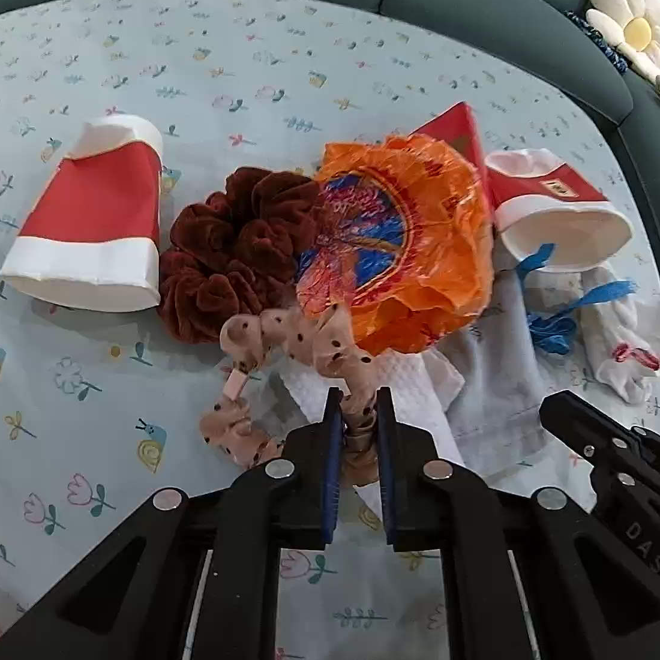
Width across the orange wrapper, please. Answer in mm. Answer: The orange wrapper is approximately 79 mm in width.
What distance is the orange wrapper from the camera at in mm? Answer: The distance from the camera to the orange wrapper comes out to 153 mm.
